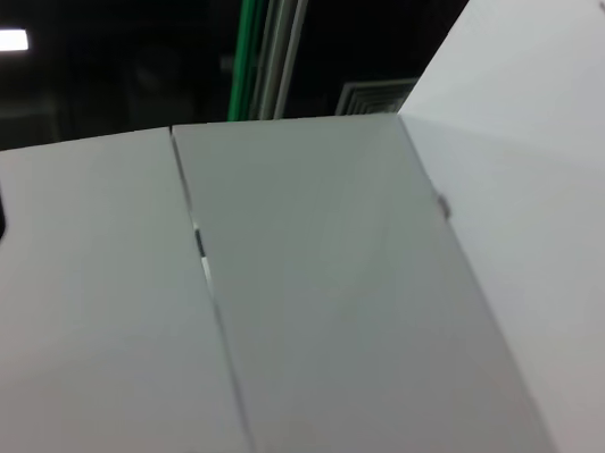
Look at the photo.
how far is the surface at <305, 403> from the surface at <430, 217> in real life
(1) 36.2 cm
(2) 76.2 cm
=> (1) 36.2 cm
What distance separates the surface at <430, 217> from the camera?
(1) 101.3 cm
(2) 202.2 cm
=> (1) 101.3 cm
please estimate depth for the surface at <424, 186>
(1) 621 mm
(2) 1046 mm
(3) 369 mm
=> (2) 1046 mm
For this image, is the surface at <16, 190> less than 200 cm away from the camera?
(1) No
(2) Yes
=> (2) Yes
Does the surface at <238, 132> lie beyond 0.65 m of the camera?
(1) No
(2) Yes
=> (2) Yes
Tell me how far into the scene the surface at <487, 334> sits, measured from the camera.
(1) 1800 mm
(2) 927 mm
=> (2) 927 mm
